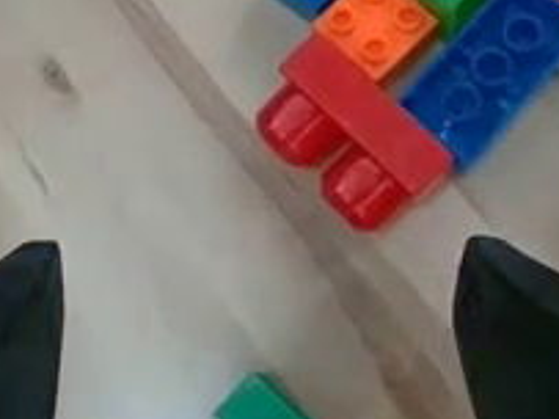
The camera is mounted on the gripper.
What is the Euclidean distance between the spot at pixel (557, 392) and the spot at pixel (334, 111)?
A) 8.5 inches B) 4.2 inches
A
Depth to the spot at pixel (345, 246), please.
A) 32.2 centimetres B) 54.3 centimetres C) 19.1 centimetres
A
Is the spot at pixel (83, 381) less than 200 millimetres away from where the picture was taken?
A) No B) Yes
A
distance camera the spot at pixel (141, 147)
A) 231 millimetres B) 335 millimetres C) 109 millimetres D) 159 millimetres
B
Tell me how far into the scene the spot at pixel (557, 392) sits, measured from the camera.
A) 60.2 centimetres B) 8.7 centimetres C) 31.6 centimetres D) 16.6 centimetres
B
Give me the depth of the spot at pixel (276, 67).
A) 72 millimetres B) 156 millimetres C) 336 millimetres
C
